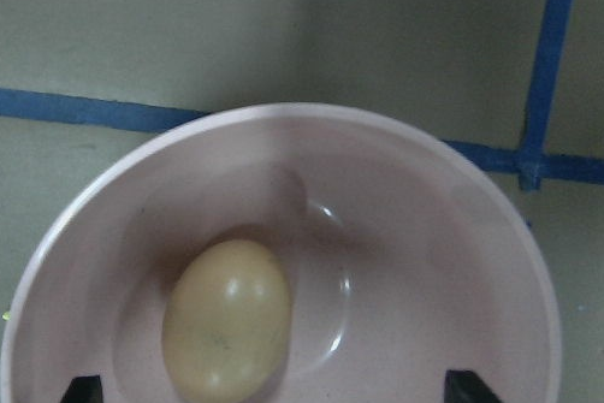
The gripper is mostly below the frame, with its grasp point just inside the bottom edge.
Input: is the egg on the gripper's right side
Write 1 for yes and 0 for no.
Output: 0
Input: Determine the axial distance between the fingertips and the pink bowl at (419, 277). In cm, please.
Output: Approx. 3 centimetres
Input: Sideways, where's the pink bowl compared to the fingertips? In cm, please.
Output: Right: 5 centimetres
